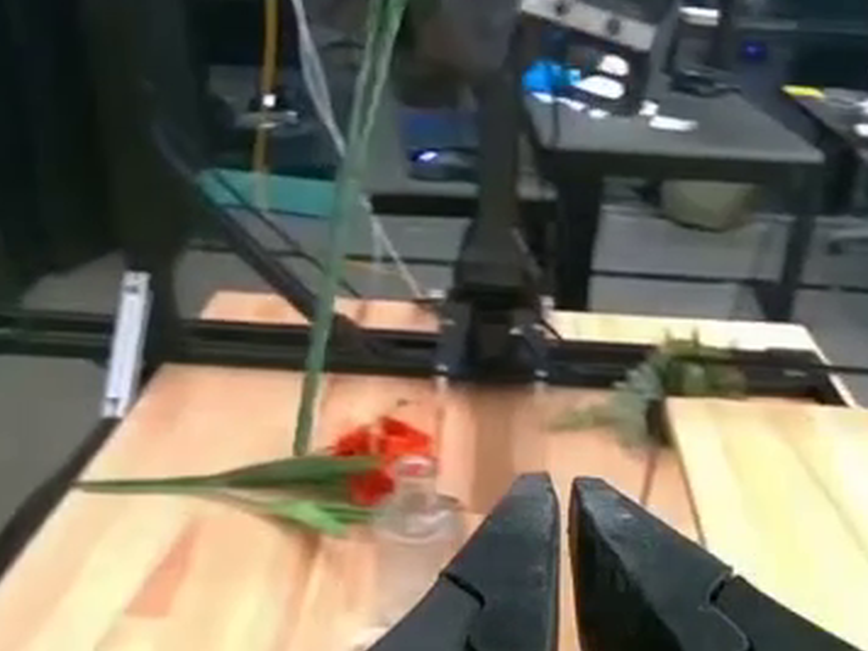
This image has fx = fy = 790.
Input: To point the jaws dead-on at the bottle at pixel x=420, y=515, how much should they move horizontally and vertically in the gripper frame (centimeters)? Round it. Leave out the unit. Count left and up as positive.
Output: (+6, -22)
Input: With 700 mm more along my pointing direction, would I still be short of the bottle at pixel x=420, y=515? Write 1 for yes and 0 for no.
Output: 0
